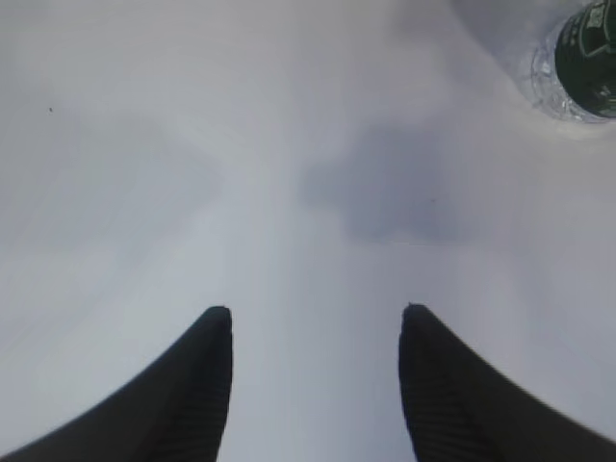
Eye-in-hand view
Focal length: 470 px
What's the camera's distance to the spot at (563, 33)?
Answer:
approx. 9.4 in
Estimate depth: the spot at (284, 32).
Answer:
approx. 10.2 in
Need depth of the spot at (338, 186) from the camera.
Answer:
approx. 10.2 in
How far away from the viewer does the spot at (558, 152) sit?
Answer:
approx. 10.6 in
